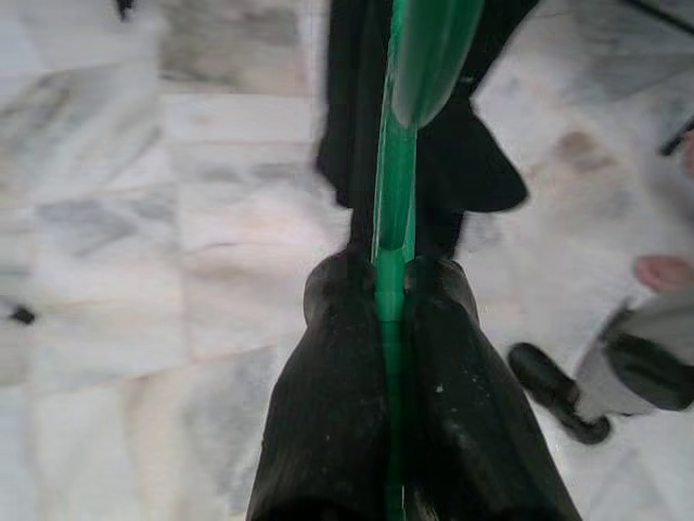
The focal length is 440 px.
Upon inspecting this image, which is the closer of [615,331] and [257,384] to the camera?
[615,331]

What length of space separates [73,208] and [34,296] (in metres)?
0.175

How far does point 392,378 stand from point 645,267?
0.925m

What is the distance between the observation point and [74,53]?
91.4 cm

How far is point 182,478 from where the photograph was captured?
678mm

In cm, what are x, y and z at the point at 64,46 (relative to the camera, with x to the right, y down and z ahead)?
(-59.8, -46.3, 92.0)

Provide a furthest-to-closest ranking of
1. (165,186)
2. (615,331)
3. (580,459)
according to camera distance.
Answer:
1. (165,186)
2. (580,459)
3. (615,331)

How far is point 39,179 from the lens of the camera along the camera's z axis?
83.4cm

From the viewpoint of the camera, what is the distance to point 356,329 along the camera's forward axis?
0.067 metres

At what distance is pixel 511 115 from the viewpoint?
0.888m

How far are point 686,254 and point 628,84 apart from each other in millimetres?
375

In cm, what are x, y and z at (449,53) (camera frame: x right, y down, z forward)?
(1.5, -2.9, 6.0)

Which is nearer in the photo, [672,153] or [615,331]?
[615,331]

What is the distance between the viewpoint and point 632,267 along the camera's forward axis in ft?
2.661

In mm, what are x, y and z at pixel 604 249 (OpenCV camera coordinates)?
(501, -25, 821)

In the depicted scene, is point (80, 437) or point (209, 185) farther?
point (209, 185)

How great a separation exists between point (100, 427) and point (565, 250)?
871 mm

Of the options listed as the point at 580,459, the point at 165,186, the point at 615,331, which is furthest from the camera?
the point at 165,186

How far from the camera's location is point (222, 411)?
0.707m

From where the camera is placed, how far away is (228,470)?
0.691 m

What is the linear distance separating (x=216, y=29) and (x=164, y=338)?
0.662 m

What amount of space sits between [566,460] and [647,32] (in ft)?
3.007

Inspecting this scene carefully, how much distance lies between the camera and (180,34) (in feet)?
3.039
